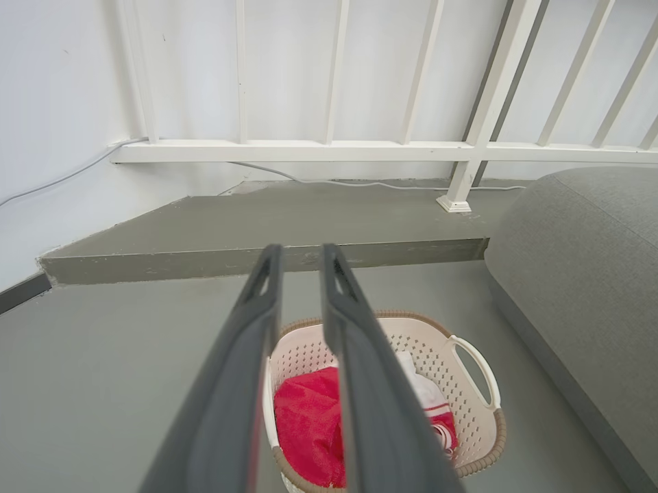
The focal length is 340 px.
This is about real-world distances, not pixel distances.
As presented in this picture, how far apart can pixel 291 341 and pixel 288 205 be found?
18.77 inches

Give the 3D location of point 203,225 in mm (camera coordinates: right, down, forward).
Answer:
(-304, -52, 786)

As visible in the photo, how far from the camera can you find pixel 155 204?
81.1 cm

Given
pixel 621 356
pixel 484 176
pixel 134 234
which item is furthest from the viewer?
pixel 484 176

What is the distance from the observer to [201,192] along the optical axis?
920 mm

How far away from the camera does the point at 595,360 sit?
50.2 centimetres

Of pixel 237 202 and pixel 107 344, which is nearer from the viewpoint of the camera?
pixel 107 344

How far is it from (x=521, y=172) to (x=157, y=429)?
127.1 centimetres

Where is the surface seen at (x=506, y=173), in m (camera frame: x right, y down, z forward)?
(0.597, -0.248, 1.183)

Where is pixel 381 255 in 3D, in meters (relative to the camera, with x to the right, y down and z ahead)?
(0.127, 0.019, 0.834)

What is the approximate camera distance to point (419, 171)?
1105 mm

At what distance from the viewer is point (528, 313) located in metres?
0.621

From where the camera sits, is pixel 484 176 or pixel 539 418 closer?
pixel 539 418

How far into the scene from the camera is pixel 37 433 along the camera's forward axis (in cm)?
44.5

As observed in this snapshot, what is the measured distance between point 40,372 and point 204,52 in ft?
2.422

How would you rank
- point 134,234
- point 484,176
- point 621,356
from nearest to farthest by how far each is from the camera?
point 621,356 < point 134,234 < point 484,176

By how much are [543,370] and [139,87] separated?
0.936m

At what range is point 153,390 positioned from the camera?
528 millimetres

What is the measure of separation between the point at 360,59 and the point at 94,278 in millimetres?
835

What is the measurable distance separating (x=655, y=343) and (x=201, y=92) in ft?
3.042

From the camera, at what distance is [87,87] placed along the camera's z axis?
0.560 meters

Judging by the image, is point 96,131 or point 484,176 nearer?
point 96,131

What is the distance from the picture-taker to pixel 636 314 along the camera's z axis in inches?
17.81
